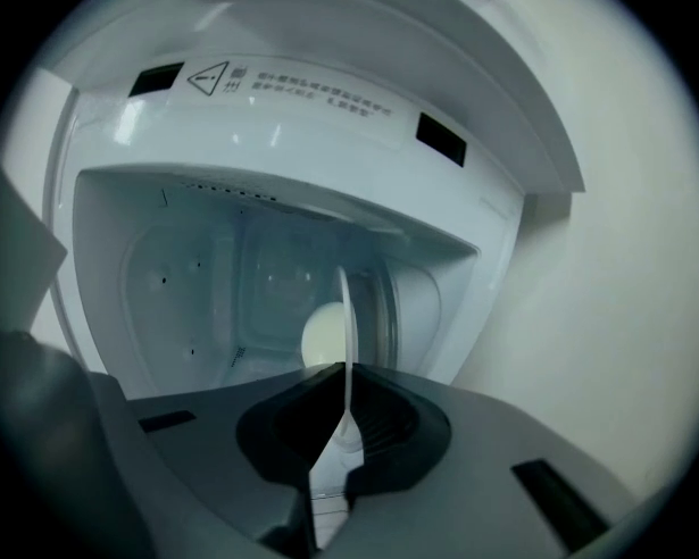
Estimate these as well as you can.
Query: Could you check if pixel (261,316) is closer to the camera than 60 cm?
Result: Yes
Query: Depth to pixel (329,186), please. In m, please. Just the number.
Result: 0.046
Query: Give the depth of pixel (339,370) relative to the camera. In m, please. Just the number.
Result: 0.099
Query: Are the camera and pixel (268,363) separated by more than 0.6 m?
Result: No
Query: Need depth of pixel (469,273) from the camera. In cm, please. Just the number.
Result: 7.7
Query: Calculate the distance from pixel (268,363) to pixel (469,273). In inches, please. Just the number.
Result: 13.6
